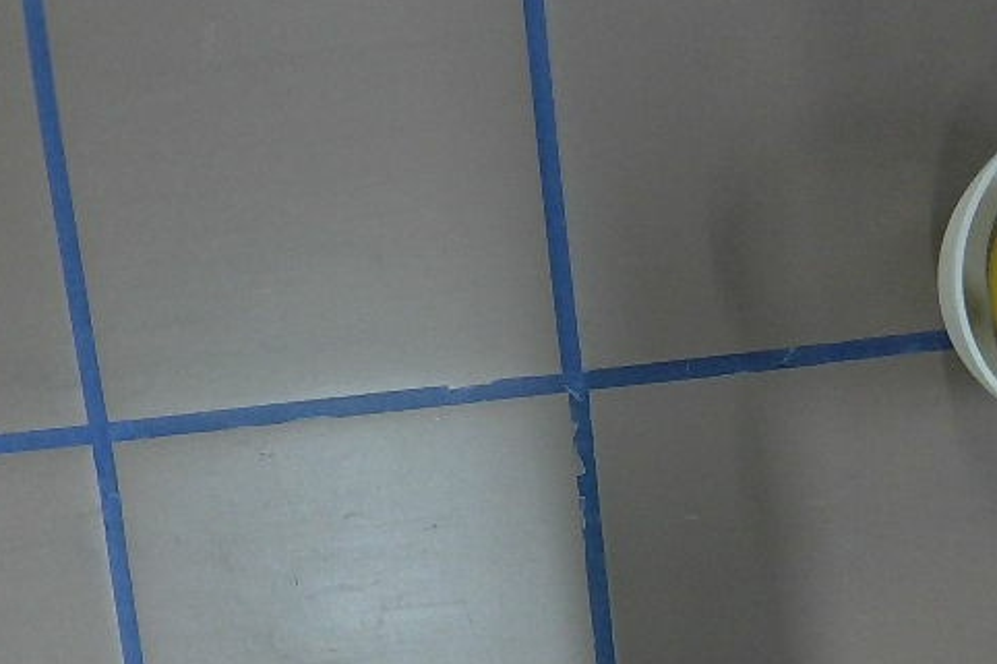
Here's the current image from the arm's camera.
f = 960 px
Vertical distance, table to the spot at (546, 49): 0.0 centimeters
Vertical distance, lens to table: 47.6 centimeters
